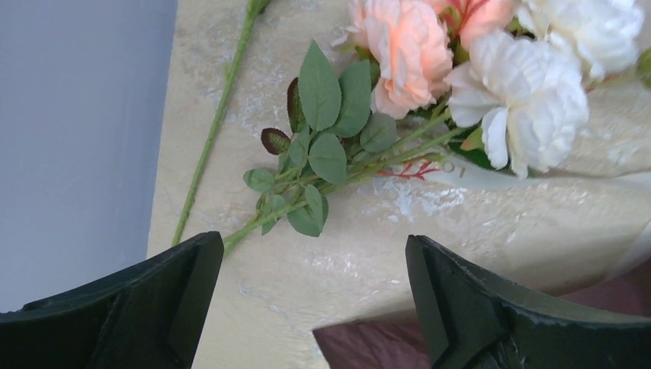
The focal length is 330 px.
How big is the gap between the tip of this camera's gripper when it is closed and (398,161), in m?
0.094

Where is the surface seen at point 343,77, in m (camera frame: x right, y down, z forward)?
(0.008, -0.067, 0.204)

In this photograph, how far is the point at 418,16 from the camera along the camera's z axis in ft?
0.558

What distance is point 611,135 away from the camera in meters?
0.215

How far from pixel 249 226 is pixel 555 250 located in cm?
23.5

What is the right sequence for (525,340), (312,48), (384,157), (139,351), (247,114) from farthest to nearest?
(247,114) → (384,157) → (312,48) → (139,351) → (525,340)

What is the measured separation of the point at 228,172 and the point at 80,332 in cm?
23.4

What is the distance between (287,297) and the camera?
0.297 m

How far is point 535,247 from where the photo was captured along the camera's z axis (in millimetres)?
238

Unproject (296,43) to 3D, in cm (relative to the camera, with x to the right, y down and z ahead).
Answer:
(-2.6, -11.0, 25.6)

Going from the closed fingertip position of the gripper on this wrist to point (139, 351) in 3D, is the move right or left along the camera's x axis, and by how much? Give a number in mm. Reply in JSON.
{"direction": "left", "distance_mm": 41}

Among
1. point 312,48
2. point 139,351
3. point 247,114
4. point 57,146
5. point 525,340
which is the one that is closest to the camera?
point 525,340

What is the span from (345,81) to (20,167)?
12.53 inches

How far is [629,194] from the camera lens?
0.715 ft

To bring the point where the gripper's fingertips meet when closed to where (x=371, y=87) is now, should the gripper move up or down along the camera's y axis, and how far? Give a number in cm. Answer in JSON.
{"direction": "up", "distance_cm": 8.3}

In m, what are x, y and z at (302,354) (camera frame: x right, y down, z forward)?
(-0.025, 0.156, 0.304)

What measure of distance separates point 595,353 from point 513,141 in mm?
131

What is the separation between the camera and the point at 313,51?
21.0 cm

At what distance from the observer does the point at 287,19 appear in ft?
0.838

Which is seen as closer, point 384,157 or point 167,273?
point 167,273

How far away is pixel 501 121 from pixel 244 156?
20.1cm

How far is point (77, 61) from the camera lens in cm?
28.8

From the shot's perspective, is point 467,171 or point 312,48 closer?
point 312,48

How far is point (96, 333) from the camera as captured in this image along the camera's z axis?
0.068 metres

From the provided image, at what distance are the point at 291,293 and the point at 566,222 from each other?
0.222 m

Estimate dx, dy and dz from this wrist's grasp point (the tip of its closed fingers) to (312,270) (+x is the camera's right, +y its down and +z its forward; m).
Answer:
(-0.007, 0.049, 0.138)

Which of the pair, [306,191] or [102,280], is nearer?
[102,280]
